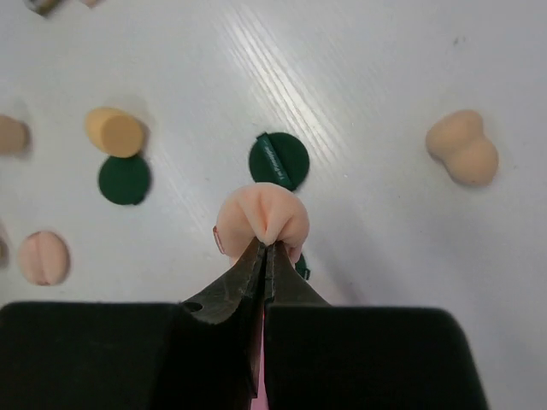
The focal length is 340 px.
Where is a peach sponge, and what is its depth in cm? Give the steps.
Position in the image: (464, 148)
Edge pixels: (446, 116), (479, 186)
Span in the image = sqrt((479 - 446)^2 + (186 - 116)^2) = 77 px
Real span ≈ 5.5 cm
Depth = focal length * real span / span in the image = 340 * 5.5 / 77 = 24.3 cm
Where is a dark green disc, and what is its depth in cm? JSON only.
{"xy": [279, 160], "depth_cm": 27.9}
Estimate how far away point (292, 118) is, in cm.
28.5
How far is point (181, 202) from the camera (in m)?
0.315
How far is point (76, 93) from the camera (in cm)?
33.1
